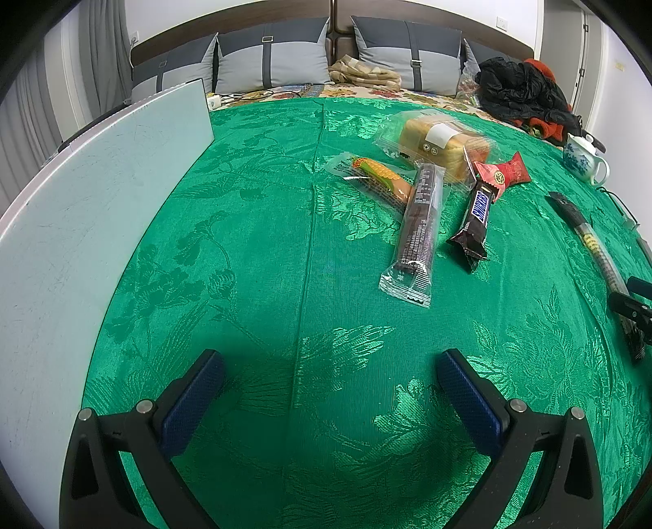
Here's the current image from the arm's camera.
is the point at (344, 235) behind the point at (434, 376) depth-wise yes
checking depth order, the point at (347, 68) or the point at (225, 153) nearer the camera? the point at (225, 153)
What distance separates the point at (232, 239) from the camera? No need to be exact. Don't use digits. sixteen centimetres
Determine whether the point at (501, 362) is positioned at a distance of less than 8 centimetres from the camera. no
Tell me the distance from the viewpoint to the point at (199, 385). No need to be exact. Don't use digits. eight centimetres
How far is it from the point at (434, 376) over to the point at (501, 362)? No need to be exact. Don't use digits. four centimetres
